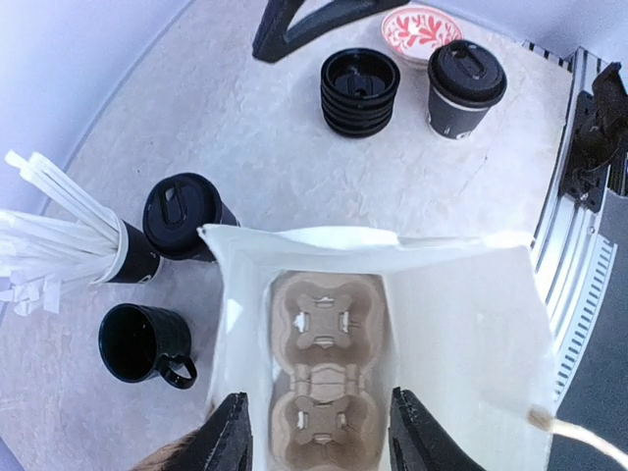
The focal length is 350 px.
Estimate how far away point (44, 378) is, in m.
0.425
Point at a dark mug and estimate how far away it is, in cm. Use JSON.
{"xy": [144, 340], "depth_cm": 39.6}
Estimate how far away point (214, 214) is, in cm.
32.5
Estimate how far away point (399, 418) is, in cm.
8.1
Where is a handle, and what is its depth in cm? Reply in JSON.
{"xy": [178, 382], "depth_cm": 32.6}
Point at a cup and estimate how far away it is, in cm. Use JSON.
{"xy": [183, 201], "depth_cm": 31.6}
